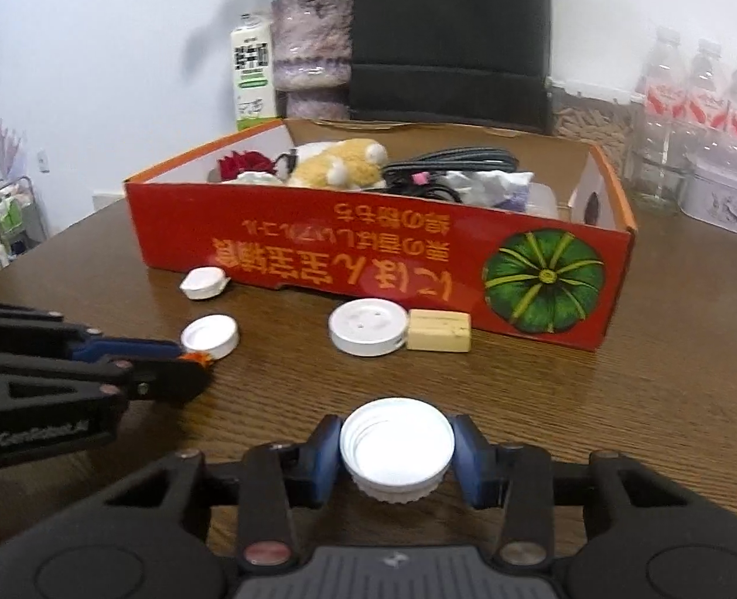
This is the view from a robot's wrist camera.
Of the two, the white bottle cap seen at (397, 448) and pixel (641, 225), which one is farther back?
Pixel (641, 225)

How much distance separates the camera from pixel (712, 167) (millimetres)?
380 millimetres

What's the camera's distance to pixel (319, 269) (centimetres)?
25.0 centimetres

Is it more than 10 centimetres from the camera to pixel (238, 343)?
Yep

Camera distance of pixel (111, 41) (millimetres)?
837 millimetres

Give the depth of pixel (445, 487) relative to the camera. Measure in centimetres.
15.1 centimetres

